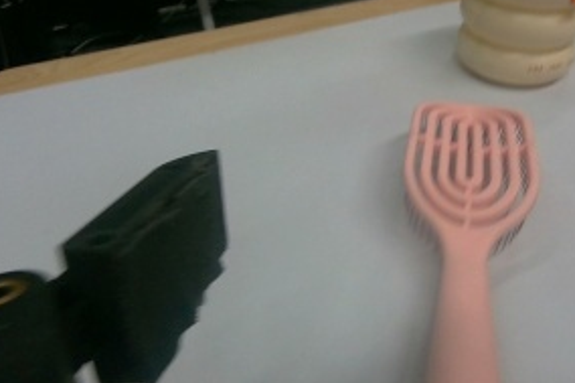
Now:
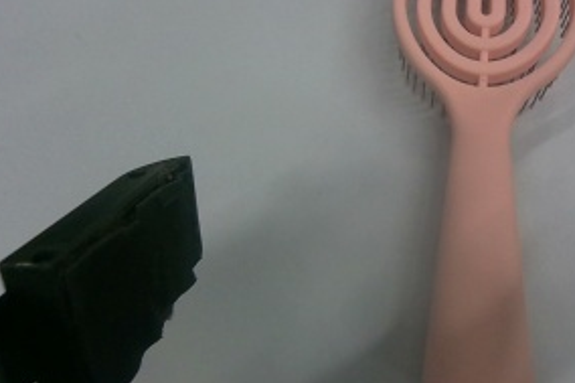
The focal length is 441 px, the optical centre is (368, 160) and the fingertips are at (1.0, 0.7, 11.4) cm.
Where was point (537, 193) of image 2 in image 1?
[508, 315]
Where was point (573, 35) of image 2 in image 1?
[531, 195]
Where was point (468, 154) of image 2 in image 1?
[455, 271]
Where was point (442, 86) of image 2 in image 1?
[437, 222]
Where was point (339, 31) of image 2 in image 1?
[358, 184]
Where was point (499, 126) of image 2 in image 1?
[479, 254]
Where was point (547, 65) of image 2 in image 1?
[513, 215]
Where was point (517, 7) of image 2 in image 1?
[491, 176]
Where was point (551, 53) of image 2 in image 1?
[516, 206]
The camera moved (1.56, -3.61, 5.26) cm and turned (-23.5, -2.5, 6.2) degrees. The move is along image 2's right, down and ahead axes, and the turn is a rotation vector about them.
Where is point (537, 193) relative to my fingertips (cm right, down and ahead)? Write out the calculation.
Match in image 1: (508, 315)
Lens distortion: small
With the camera's turn undone = (508, 315) rotated by (23.5, 2.5, -6.2) degrees = (528, 113)
Shift in y = 113 - 193 = -80 px
Pixels from centre = 113 - 160 = -47 px
Depth = (focal length × move down - pixels from centre × move ahead) / shift = (441 × (-3.61) - (-47) × 5.26) / (-80) = (-1592.01 - (-247.22)) / (-80) = -1344.79 / (-80) = 16.8 cm
Right of the camera = (x - centre x) × depth / focal length = (537 - 368) × 16.8 / 441 = 6.4 cm
Down from the camera = (y - centre y) × depth / focal length = (193 - 160) × 16.8 / 441 = 1.3 cm
Offset = (right, down, depth) - fingertips = (6.4, 1.3, 16.8) - (1.0, 0.7, 11.4) = (5.4, 0.6, 5.4) cm
Between the fingers? no
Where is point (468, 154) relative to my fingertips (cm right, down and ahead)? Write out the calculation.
Match in image 1: (455, 271)
Lens distortion: small
With the camera's turn undone = (455, 271) rotated by (23.5, 2.5, -6.2) degrees = (476, 77)
Shift in y = 77 - 154 = -77 px
Pixels from centre = 77 - 160 = -83 px
Depth = (focal length × move down - pixels from centre × move ahead) / shift = (441 × (-3.61) - (-83) × 5.26) / (-77) = (-1592.01 - (-436.58)) / (-77) = -1155.43 / (-77) = 15.0 cm
Right of the camera = (x - centre x) × depth / focal length = (468 - 368) × 15.0 / 441 = 3.4 cm
Down from the camera = (y - centre y) × depth / focal length = (154 - 160) × 15.0 / 441 = -0.2 cm
Offset = (right, down, depth) - fingertips = (3.4, -0.2, 15.0) - (1.0, 0.7, 11.4) = (2.4, -0.9, 3.6) cm
Between the fingers? no
